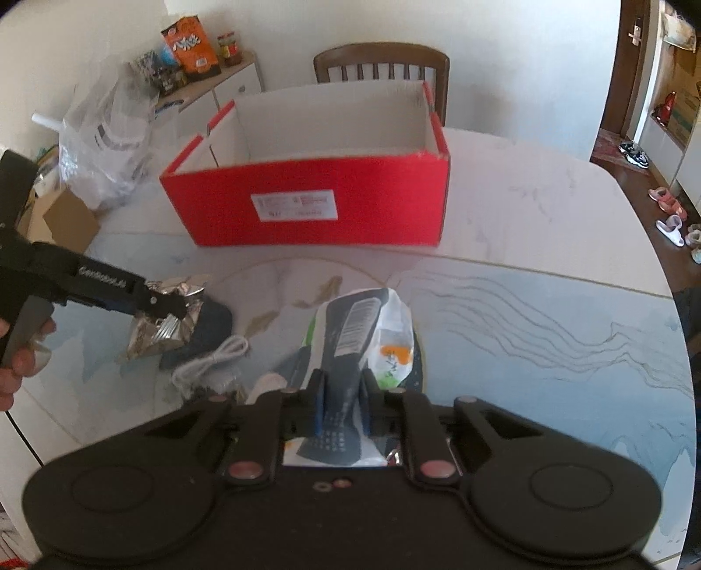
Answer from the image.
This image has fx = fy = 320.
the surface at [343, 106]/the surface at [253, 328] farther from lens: The surface at [343, 106].
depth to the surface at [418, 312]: 28.4 cm.
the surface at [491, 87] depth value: 86.1 cm.
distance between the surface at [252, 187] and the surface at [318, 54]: 92.6 cm.
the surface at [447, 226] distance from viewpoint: 34.1 cm.
